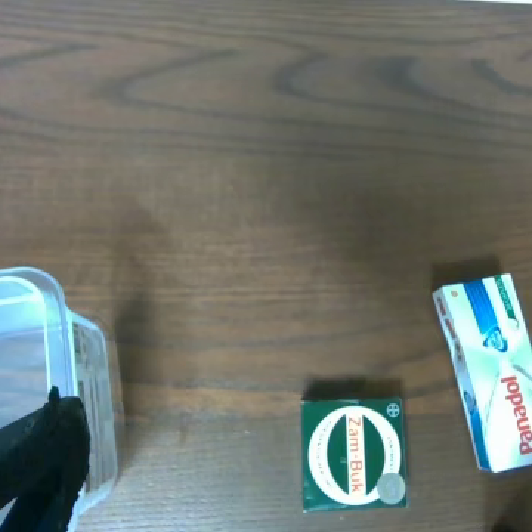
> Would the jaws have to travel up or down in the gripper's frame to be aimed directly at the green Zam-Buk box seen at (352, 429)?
Down.
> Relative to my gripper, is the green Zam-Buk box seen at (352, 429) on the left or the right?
Right.
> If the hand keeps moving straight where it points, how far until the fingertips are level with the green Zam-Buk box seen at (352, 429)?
Approximately 5.9in.
